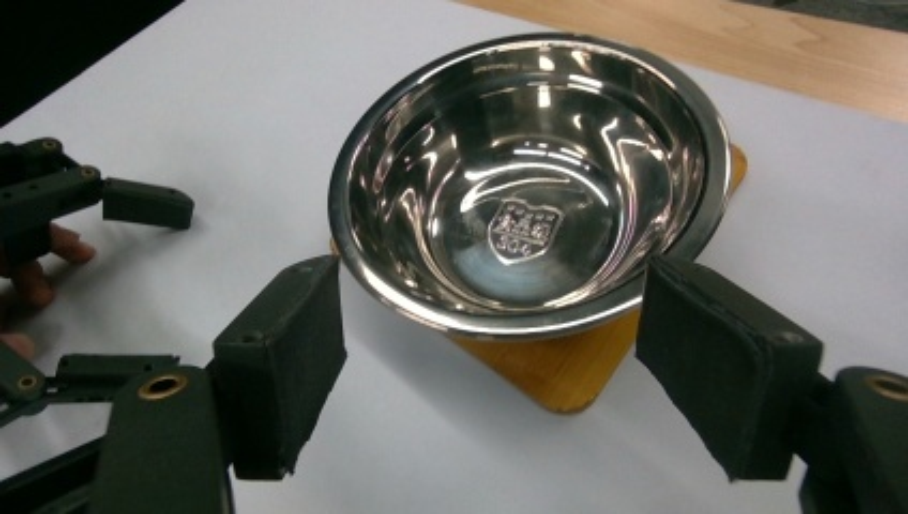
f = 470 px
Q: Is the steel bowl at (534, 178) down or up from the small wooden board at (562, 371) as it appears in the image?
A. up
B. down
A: A.
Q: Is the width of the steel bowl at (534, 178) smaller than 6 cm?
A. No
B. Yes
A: A.
